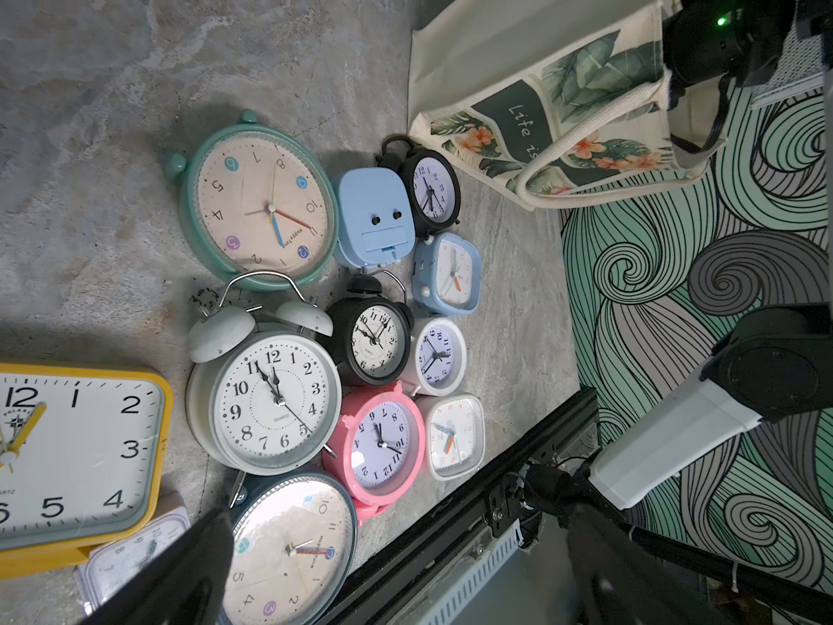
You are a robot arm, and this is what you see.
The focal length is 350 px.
[request] the canvas bag at (529, 125) less than 80 cm from the end effector fingertips
(Y/N)
[reply] Y
